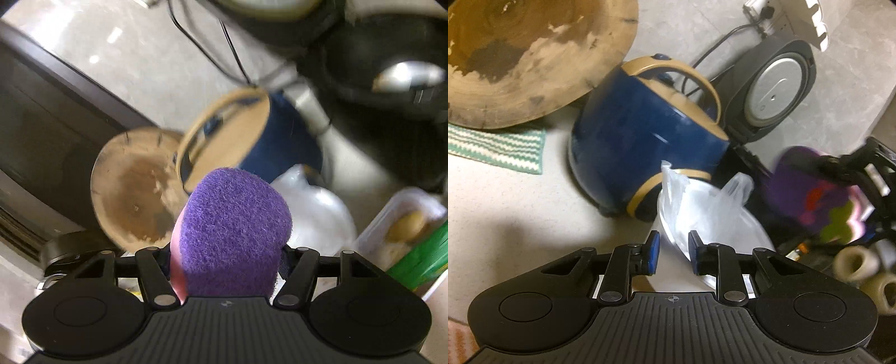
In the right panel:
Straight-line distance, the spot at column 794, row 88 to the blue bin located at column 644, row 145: 48.9 centimeters.
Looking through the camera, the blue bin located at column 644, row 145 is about 21.4 centimeters away.
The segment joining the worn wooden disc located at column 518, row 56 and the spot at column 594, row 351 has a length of 31.7 centimeters.
